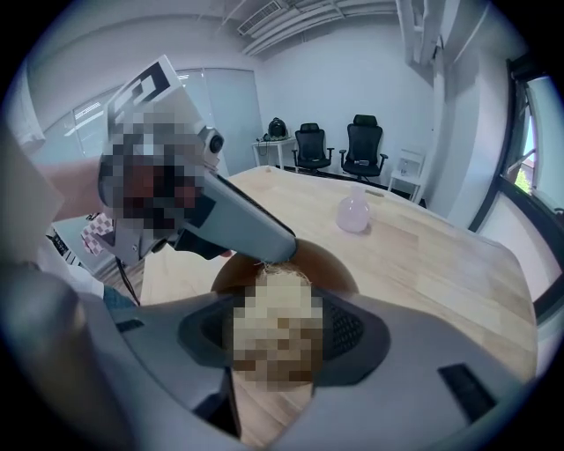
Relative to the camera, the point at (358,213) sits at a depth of 26.4cm.
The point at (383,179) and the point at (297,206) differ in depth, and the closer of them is the point at (297,206).
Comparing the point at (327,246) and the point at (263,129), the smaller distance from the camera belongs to the point at (327,246).
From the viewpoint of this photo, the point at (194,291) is 20.4cm away.
